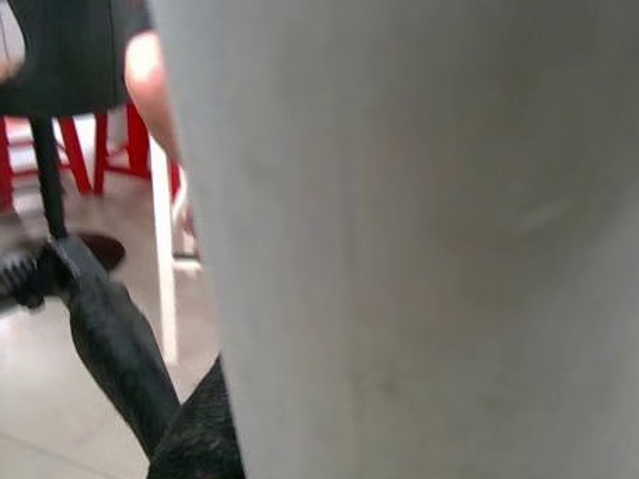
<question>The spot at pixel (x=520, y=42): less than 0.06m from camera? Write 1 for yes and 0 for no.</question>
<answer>1</answer>
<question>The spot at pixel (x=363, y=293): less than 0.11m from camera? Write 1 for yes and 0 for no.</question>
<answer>1</answer>
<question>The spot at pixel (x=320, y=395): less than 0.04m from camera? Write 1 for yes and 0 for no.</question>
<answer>0</answer>
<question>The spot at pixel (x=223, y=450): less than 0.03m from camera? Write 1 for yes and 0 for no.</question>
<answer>0</answer>
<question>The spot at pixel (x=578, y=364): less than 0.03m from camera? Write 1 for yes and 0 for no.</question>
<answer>0</answer>
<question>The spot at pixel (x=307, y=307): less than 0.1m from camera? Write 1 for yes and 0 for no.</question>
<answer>1</answer>
